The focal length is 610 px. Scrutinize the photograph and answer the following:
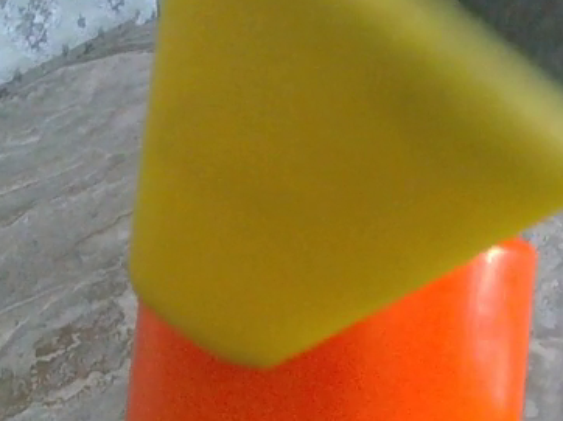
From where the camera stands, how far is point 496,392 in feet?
0.22

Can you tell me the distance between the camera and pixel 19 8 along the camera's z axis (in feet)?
1.81

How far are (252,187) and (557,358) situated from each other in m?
0.34

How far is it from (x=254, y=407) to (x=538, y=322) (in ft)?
1.12

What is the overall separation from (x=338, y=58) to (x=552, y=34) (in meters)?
0.01

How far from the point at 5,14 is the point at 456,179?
0.58m

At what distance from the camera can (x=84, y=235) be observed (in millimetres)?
399

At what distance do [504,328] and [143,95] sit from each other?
515 millimetres

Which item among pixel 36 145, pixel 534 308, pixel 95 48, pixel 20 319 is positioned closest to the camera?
pixel 20 319

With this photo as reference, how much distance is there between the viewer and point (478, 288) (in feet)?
0.21

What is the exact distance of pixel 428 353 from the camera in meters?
0.06

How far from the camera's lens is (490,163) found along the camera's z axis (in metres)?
0.04

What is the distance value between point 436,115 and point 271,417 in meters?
0.04

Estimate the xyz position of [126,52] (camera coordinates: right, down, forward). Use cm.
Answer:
(-14.8, -15.3, 61.4)

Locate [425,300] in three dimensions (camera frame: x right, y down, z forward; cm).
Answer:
(1.5, 0.9, 6.1)

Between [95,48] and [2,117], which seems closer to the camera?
[2,117]

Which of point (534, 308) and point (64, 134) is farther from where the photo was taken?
point (64, 134)

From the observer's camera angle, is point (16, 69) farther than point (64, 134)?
Yes

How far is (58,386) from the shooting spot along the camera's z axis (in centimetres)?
30.9

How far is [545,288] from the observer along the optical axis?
15.11 inches

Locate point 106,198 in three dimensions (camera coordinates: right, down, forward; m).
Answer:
(-0.119, -0.008, 0.430)

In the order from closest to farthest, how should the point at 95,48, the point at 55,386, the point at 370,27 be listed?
the point at 370,27 < the point at 55,386 < the point at 95,48

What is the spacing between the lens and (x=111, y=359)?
0.32 metres
